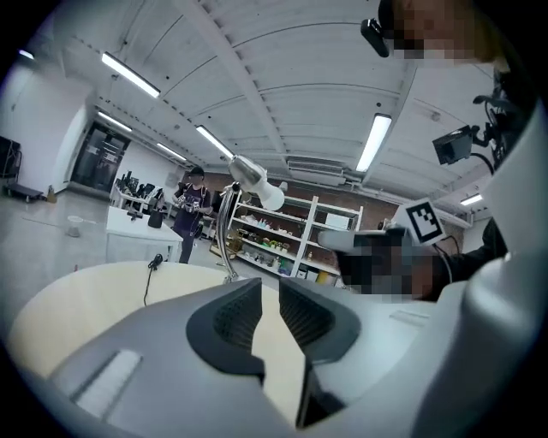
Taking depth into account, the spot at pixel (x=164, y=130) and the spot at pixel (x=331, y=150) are 480 cm apart.
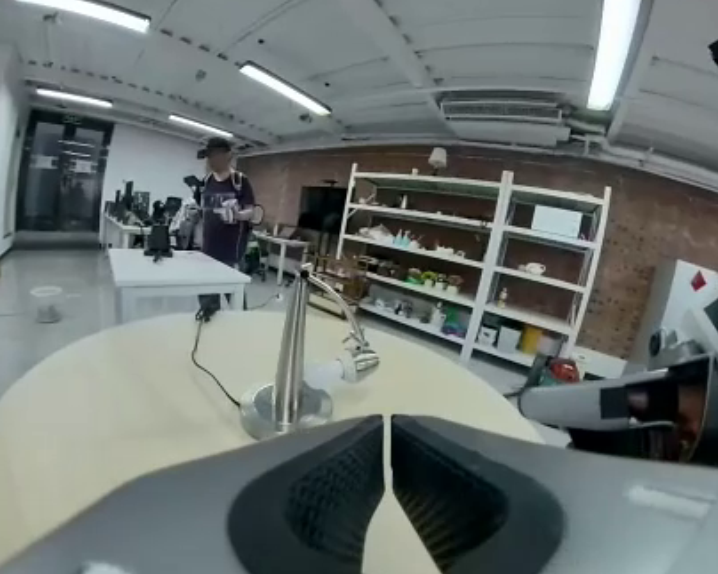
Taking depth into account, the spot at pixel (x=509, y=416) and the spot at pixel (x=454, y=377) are 19 cm apart.
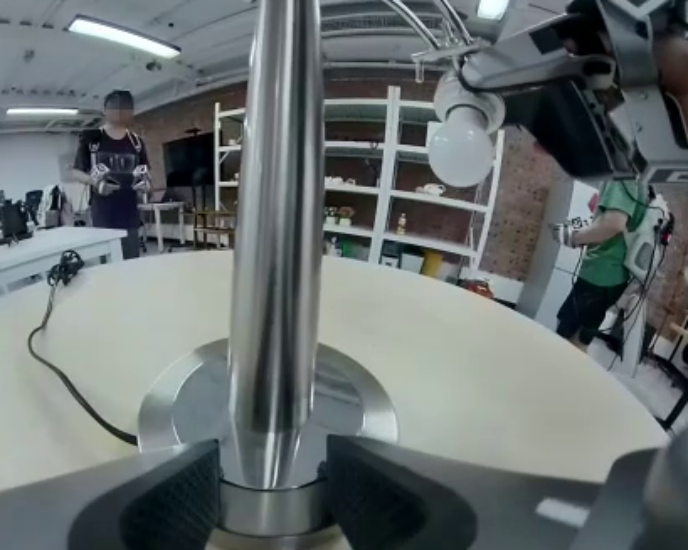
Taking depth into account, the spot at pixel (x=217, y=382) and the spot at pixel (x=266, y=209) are 11 cm apart.
